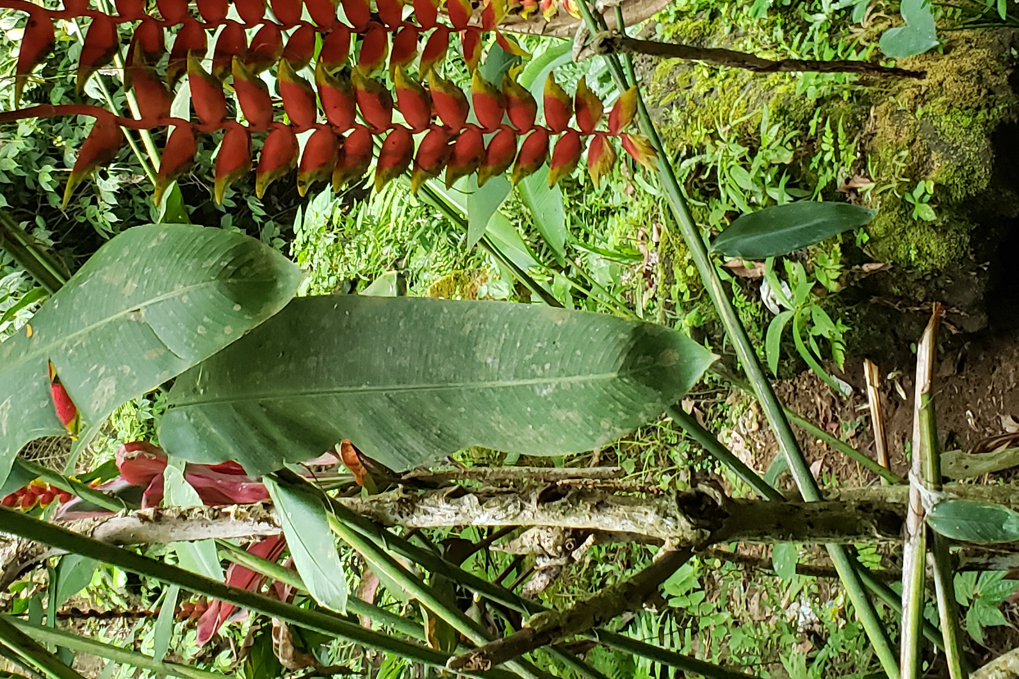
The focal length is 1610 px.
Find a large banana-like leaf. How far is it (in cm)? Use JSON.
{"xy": [424, 380], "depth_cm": 105.3}
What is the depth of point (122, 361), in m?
1.023
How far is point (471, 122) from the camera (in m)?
1.509
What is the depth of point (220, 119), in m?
1.348
